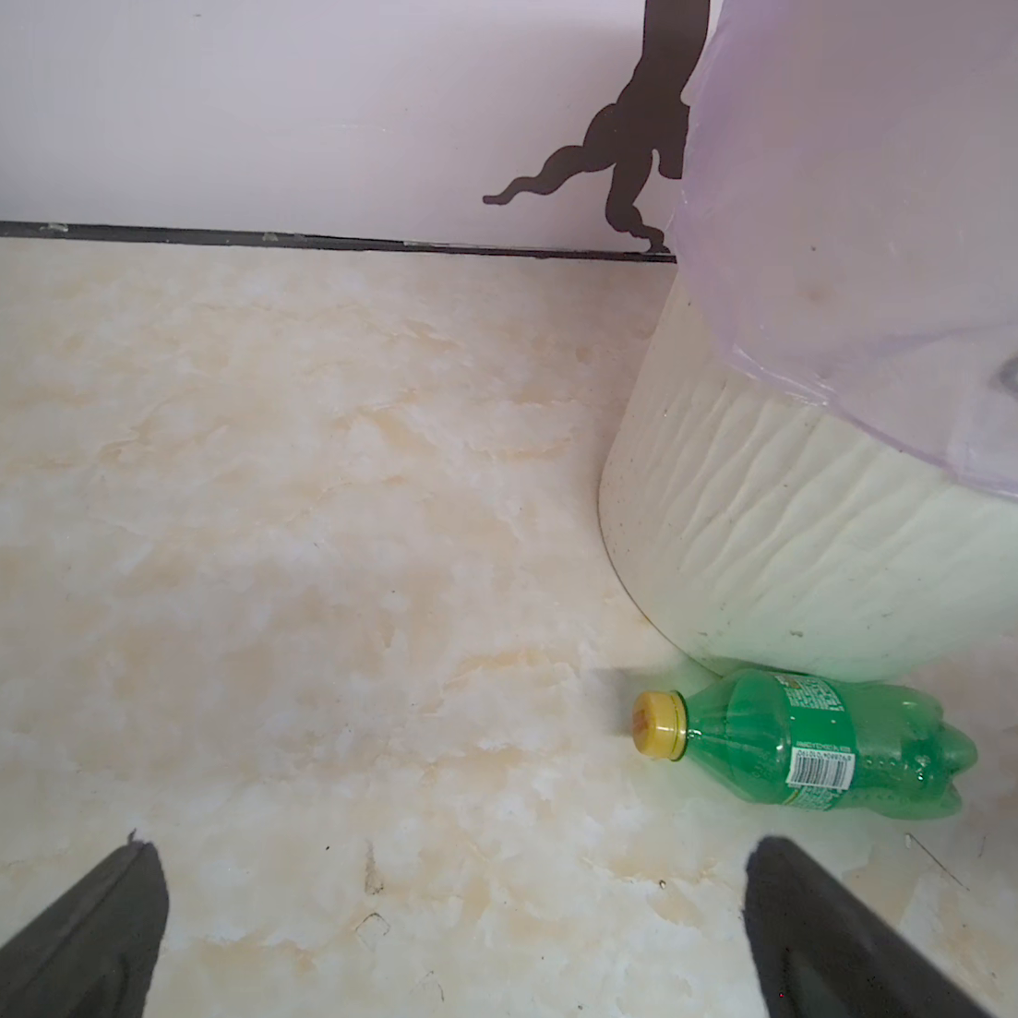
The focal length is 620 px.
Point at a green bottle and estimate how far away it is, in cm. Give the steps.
Pixel: (817, 744)
Edges: (633, 718), (973, 764)
Span in the image = √((973 − 633)² + (764 − 718)²) = 343 px
Real span ≈ 16.2 cm
Distance = focal length × real span / span in the image = 620 × 16.2 / 343 = 29.3 cm
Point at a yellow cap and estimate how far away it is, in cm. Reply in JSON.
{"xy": [656, 724], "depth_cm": 30.4}
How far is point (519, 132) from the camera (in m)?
0.526
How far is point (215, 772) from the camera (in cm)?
31.0
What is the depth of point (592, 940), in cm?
29.2
